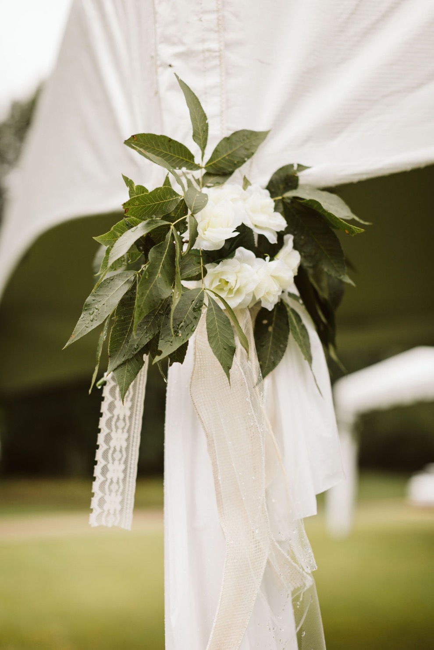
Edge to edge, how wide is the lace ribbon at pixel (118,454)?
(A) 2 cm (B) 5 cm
(B)
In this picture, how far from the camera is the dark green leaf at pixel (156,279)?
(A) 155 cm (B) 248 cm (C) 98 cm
(C)
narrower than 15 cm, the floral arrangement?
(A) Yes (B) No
(B)
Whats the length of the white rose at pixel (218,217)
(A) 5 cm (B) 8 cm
(B)
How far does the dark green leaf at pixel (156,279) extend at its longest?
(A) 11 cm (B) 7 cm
(A)
